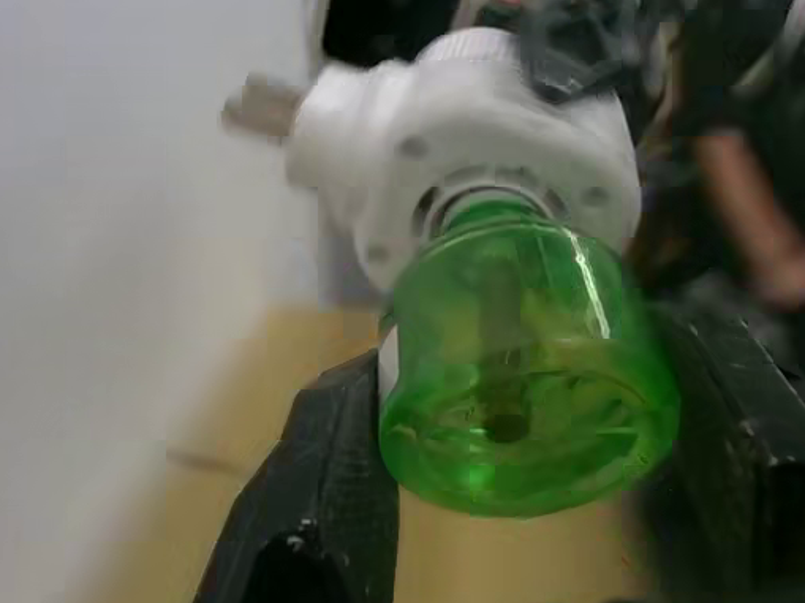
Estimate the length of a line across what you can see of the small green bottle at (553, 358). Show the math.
Real size ≈ 3.8 cm
Endpoints: (380, 358), (663, 358)
Size in the image = 663 - 380 = 283 px
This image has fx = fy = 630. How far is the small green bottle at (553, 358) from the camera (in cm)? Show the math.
Distance from the camera = focal length × real size / size in the image = 630 × 3.8 / 283 = 8.5 cm
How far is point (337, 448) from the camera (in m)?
0.072
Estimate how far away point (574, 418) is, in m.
0.085
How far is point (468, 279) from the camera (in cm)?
8.7
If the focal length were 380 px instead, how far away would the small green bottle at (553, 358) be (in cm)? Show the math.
Distance from the camera = focal length × real size / size in the image = 380 × 3.8 / 283 = 5.1 cm
